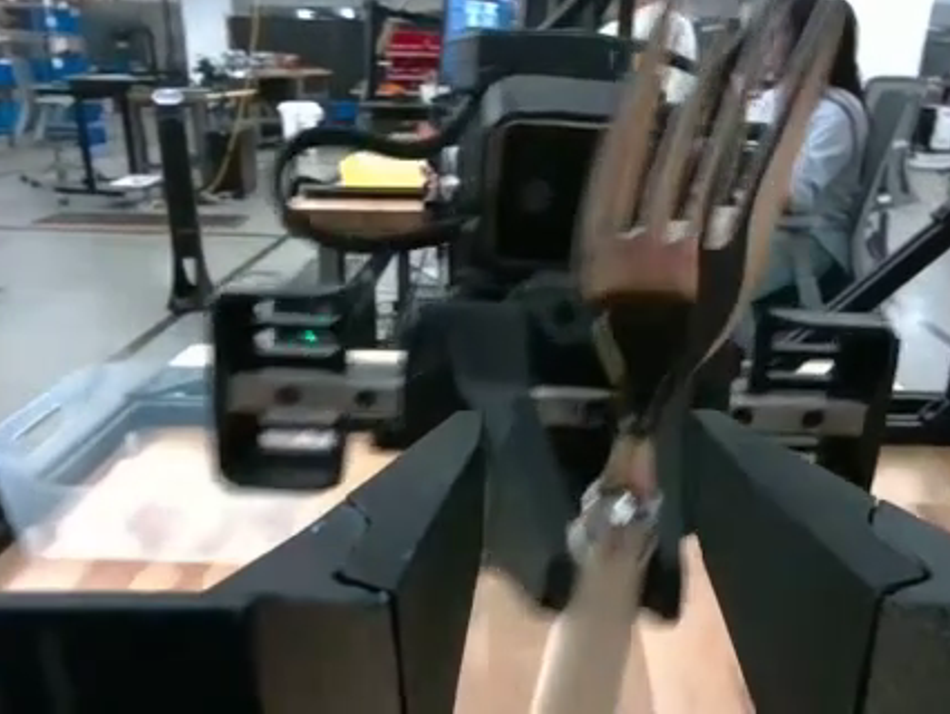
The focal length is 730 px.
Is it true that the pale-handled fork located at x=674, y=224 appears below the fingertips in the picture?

no

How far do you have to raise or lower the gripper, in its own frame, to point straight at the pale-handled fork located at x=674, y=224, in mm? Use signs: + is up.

+30

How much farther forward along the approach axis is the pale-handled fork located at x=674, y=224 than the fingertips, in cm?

1.7

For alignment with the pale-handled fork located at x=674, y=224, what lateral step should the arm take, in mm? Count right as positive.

+13

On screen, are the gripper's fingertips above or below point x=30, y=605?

above

